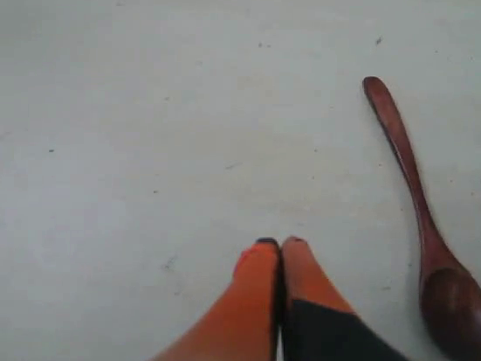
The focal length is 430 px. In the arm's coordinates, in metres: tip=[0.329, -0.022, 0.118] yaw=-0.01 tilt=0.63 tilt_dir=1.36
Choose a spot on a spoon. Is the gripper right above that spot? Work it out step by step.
Spoon: at (456, 311)
Where the gripper would land: (246, 268)
Offset right in the image ≈ 0.114 m
Offset up in the image ≈ -0.022 m
Image right, in the arm's axes = (cos(yaw), sin(yaw)) = (cos(-0.01), sin(-0.01)) = (1.000, -0.010)
Image up, in the arm's axes = (-sin(yaw), cos(yaw)) = (0.010, 1.000)
Move = offset right × image right + offset up × image up = 0.114 × (1.000, -0.010) + (-0.022) × (0.010, 1.000) = (0.114, -0.023) m
New position = tip + move = (0.329, -0.022) + (0.114, -0.023) = (0.443, -0.045) m
Length of the move = √(0.114² + (-0.023)²) = 0.116 m
Lined up (within 0.02 m)? 0.116 ≥ 0.02, so no
